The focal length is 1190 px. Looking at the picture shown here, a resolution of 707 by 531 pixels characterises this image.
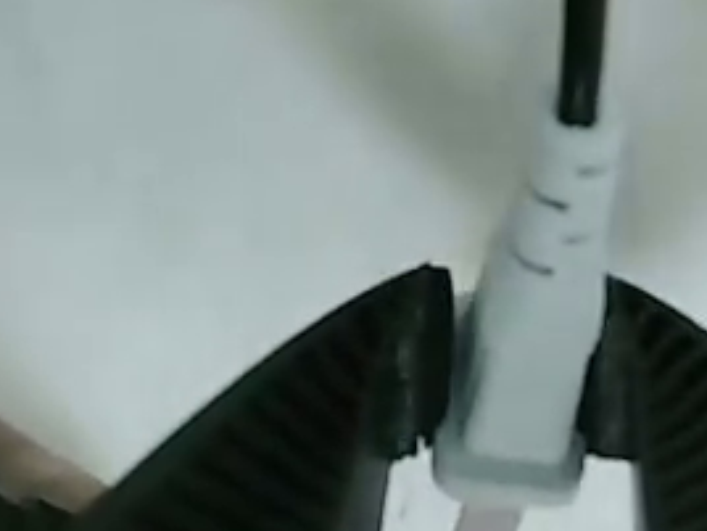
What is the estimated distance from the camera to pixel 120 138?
0.146 metres

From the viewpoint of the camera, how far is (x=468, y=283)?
14.1 cm

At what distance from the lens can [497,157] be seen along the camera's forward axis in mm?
124

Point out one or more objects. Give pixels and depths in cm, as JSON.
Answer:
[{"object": "white two-prong plug", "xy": [534, 336], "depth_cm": 11.7}]

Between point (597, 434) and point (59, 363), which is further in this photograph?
point (59, 363)

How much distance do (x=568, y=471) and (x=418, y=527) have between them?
2.52 inches

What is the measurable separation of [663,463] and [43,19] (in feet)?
0.270

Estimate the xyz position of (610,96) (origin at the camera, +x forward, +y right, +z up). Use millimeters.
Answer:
(108, 24, 15)

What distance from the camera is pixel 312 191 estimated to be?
140mm

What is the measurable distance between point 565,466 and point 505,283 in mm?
22

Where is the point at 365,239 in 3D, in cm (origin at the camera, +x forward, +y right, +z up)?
(14.2, 0.1, 0.3)

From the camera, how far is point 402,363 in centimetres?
11.7

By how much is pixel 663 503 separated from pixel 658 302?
0.027 metres

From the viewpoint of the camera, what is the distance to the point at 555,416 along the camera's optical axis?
0.399 feet

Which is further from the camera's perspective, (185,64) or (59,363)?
(59,363)

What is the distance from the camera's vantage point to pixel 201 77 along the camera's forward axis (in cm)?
13.3

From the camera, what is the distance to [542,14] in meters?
0.108

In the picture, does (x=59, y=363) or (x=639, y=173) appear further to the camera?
(x=59, y=363)
